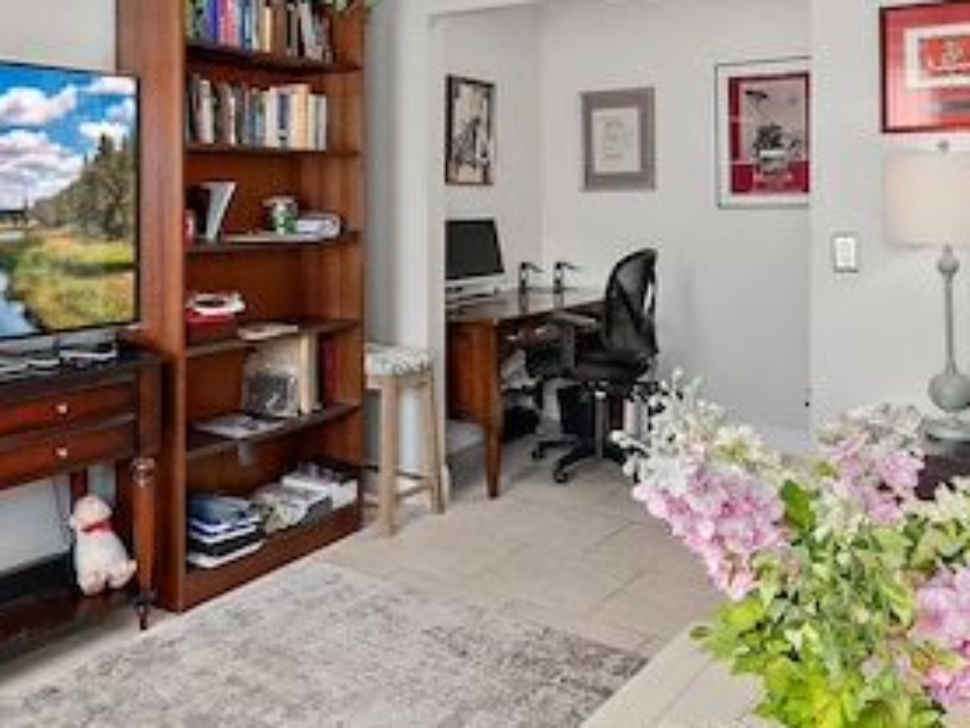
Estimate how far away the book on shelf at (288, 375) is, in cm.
382.6
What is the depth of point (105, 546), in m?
3.03
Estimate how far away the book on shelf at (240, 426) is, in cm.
360.9
